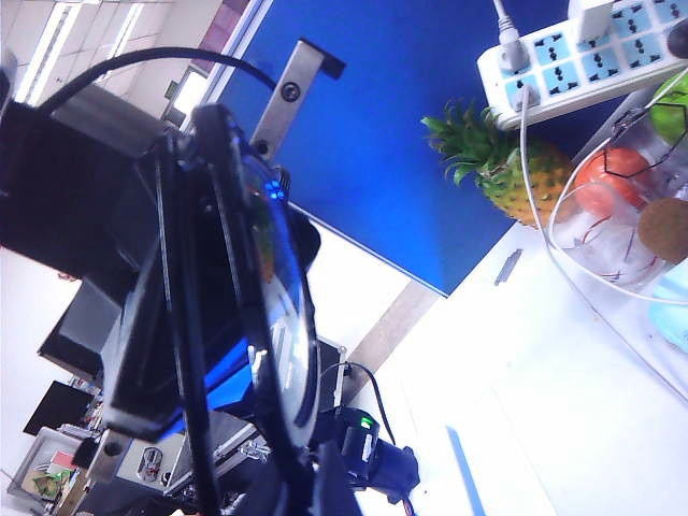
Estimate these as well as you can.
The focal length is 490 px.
How far is point (328, 112) from where the picture was taken? (in inches) Round it. Leave out the unit. -> 24
please estimate depth for point (381, 331)
(in inches) Round it. Leave out the unit. -> 99
What is the distance between point (578, 180) and point (578, 377), measured point to point? (in inches) Round it. Leave out the unit. -> 8
